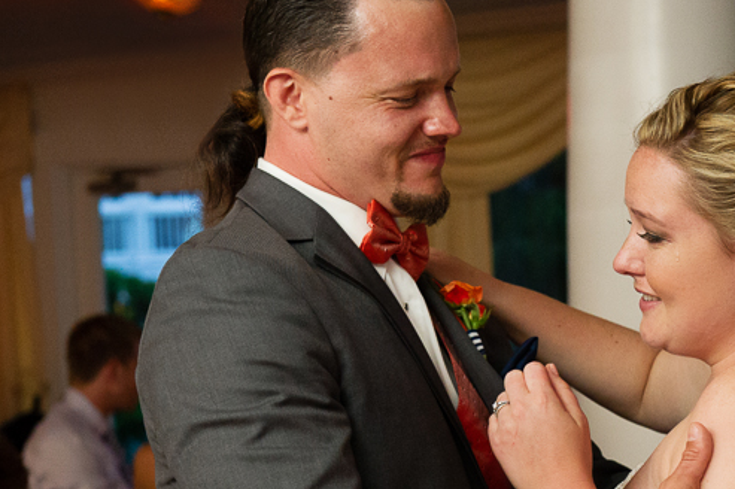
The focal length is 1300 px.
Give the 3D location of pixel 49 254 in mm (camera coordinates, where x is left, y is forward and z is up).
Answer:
(1894, 7956, -63)

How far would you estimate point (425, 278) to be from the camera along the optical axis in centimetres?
178

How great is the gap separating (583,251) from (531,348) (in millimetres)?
1368

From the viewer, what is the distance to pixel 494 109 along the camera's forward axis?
6508 millimetres

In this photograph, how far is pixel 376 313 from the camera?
4.89 feet

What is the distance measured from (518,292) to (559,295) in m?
5.12

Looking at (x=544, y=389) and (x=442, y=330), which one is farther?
(x=442, y=330)

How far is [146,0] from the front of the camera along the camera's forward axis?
17.0ft

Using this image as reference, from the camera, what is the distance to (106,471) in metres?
5.19

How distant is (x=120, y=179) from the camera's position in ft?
25.7

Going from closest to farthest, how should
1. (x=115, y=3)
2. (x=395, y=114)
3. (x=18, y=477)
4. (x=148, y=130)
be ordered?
(x=395, y=114)
(x=18, y=477)
(x=115, y=3)
(x=148, y=130)

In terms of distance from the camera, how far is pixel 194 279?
139cm

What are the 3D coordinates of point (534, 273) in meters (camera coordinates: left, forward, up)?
(-0.89, 6.91, -0.15)

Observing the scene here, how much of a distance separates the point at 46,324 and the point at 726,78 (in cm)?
694

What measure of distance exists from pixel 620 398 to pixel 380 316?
24.2 inches

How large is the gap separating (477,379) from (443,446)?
200mm

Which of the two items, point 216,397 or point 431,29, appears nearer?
point 216,397

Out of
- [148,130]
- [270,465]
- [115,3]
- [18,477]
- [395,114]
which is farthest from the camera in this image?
[148,130]

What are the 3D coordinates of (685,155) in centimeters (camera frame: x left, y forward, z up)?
(-34, 140, 10)

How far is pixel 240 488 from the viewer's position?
4.12 ft

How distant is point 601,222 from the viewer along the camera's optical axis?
2.87 metres

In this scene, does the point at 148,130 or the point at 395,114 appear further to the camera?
the point at 148,130

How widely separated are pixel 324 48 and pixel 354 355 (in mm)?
385
